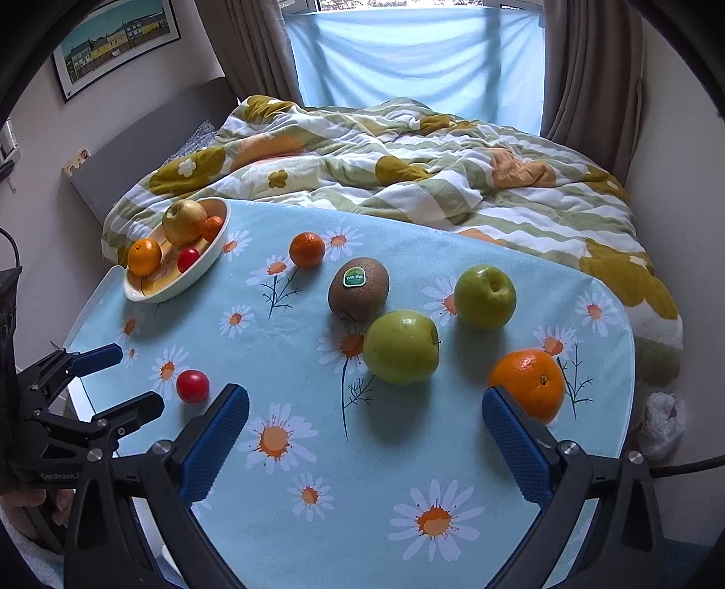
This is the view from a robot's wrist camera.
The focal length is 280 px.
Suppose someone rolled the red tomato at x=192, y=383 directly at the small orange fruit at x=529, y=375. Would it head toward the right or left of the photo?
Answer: Right
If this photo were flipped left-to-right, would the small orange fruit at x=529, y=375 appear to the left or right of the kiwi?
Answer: Left
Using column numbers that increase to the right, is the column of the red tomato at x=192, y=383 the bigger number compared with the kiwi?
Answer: No
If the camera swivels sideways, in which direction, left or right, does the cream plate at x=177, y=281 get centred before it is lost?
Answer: Left
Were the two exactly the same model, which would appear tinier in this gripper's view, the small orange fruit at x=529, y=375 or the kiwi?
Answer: The kiwi
